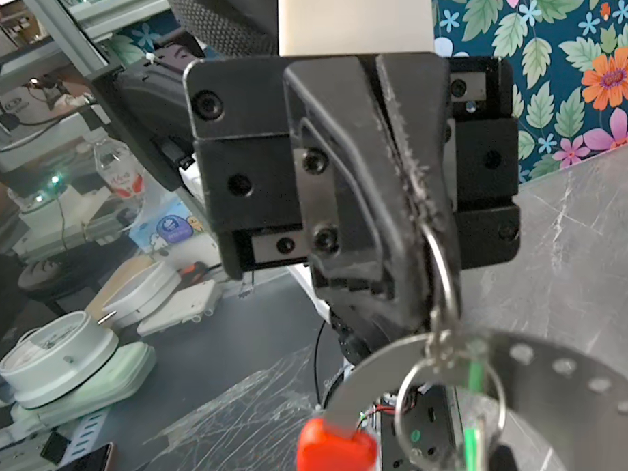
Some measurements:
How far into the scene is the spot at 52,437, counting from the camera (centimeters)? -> I'd estimate 72.0 cm.
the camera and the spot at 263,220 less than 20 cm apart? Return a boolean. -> True
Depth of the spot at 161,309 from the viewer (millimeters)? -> 807 mm or so.
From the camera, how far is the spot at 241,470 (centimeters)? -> That's 54.8 cm.
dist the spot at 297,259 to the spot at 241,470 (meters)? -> Around 0.444 m.
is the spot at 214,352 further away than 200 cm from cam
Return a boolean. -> False
